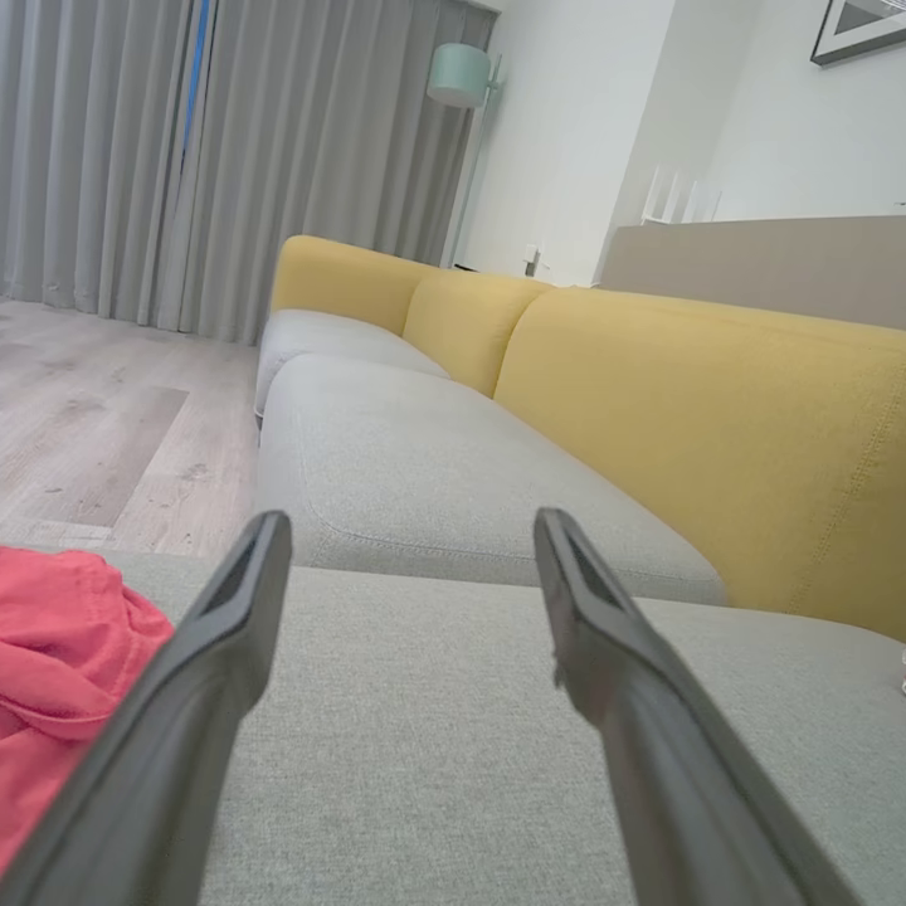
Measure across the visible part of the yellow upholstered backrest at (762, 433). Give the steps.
Real span ≈ 41.1 cm
Opposite edges: (728, 592), (788, 315)
Span in pixels = √((788 - 728)² + (592 - 315)²) = 283 px
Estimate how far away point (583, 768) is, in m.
0.30
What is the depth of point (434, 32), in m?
3.21
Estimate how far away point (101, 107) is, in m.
2.99
